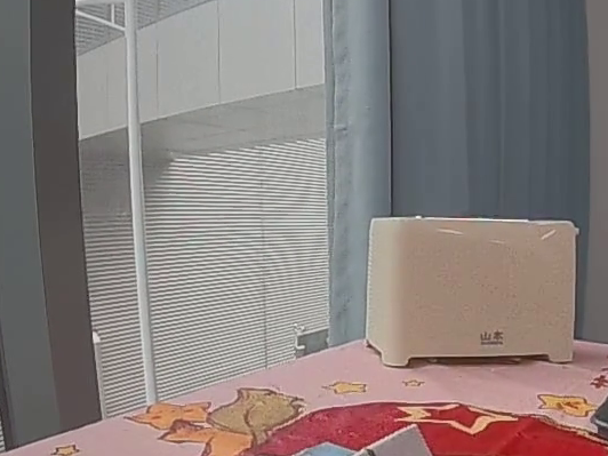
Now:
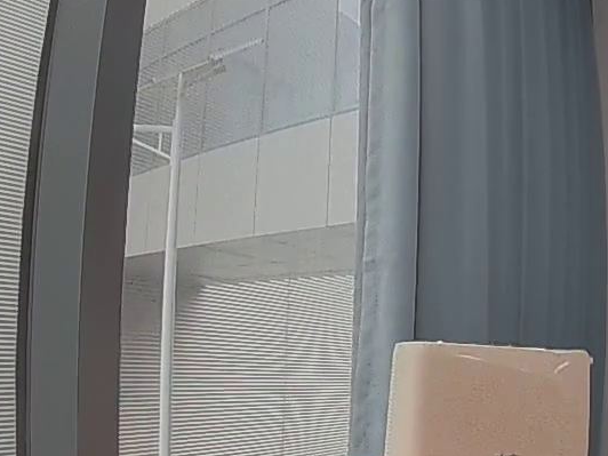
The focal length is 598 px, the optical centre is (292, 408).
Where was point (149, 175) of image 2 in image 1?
[102, 50]
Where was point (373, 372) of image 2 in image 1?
[350, 244]
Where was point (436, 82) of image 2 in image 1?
out of view
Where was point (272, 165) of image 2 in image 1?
[231, 33]
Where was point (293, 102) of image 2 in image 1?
out of view
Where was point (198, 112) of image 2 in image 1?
out of view
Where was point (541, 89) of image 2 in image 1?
out of view
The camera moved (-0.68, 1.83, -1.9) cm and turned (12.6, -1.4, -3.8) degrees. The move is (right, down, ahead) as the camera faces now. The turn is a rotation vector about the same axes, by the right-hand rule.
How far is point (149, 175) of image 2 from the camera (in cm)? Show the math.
Match in image 1: (102, 50)
Lens distortion: too large to triangulate
Estimated depth ≈ 94.6 cm
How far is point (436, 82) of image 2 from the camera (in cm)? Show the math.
Match in image 1: out of view, so can't triangulate
Estimated depth ≈ 113.1 cm
